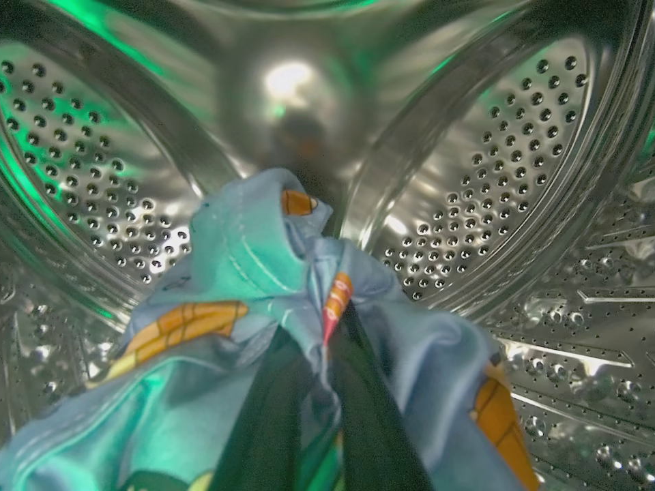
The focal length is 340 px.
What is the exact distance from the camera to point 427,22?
213 millimetres

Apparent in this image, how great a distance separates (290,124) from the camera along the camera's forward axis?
0.245 metres

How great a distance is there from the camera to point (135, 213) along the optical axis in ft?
1.000

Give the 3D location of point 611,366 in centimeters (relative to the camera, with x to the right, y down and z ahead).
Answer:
(19.5, 8.4, 22.4)

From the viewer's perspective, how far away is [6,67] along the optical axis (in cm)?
22.4

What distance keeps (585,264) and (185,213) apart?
0.346 meters

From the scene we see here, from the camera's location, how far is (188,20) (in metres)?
0.204

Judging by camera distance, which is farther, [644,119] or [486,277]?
[486,277]

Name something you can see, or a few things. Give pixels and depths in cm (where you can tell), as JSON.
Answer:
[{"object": "perforated steel drum", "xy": [507, 170], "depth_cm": 28.1}, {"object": "clothes", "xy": [233, 272]}]

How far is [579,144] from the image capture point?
0.266 metres

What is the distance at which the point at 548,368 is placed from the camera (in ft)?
0.851

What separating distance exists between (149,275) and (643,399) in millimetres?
405

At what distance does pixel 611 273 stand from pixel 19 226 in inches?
18.97

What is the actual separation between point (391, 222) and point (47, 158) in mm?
298

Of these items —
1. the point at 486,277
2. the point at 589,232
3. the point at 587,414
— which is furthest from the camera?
the point at 486,277

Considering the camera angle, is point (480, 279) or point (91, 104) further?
point (480, 279)

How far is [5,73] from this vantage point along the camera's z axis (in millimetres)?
227

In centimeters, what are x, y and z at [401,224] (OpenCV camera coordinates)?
(6.7, -1.9, 30.5)
